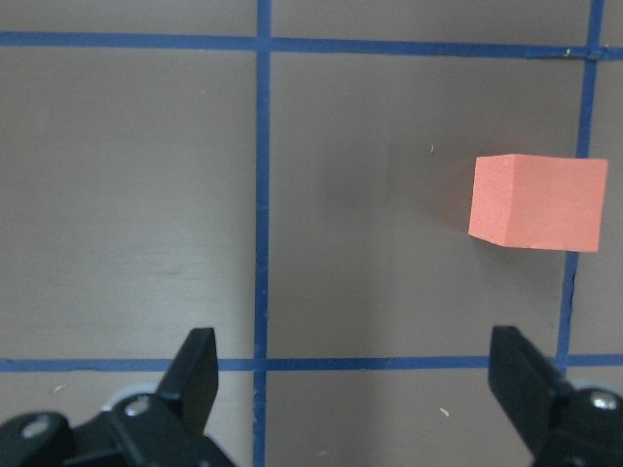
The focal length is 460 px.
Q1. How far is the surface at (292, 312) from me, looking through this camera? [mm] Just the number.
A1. 356

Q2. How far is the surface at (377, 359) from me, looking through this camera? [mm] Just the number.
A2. 363

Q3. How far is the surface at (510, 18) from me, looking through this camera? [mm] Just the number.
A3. 337

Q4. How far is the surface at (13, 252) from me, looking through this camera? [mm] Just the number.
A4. 342

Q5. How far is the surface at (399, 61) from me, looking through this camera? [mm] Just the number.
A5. 338

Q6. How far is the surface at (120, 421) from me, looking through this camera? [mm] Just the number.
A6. 96

